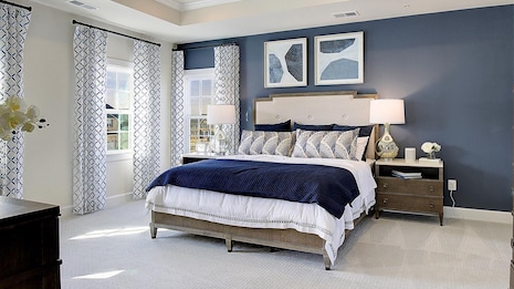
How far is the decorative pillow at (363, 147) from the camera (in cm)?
439.1
